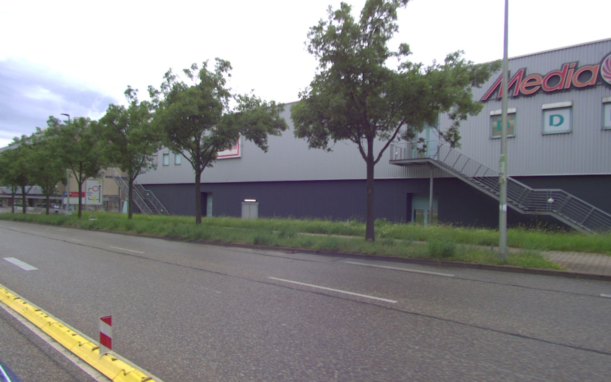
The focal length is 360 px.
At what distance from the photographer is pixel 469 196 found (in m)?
23.6

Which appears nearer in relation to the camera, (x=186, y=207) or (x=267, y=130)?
(x=267, y=130)

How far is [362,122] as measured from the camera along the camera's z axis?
12422 millimetres

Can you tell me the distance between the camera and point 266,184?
113 ft

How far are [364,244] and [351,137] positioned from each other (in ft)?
17.8

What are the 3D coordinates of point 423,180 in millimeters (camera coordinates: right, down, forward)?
(8170, -725, 25410)

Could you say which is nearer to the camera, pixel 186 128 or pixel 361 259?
pixel 361 259

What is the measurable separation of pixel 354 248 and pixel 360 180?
16.7 metres

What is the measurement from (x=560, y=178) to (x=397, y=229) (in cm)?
1122

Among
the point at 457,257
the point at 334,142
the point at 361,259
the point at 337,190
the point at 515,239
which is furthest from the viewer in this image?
the point at 337,190

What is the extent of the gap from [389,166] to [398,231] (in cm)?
1095

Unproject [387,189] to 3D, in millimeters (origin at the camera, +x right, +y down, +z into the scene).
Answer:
(6070, -132, 26923)

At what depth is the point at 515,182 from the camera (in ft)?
72.6

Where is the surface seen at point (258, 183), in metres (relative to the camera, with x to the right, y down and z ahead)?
(-4.60, -0.76, 34.81)

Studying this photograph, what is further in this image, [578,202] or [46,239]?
[578,202]

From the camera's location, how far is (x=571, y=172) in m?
20.3

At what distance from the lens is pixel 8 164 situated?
1574 inches

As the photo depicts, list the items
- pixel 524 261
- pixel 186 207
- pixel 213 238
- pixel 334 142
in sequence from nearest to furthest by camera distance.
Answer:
1. pixel 524 261
2. pixel 334 142
3. pixel 213 238
4. pixel 186 207

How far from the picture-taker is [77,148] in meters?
28.6

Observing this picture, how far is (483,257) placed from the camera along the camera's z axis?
1017 centimetres

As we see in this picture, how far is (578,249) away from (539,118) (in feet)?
38.7

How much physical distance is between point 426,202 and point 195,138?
1667 cm

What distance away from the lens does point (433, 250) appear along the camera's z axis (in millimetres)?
10562
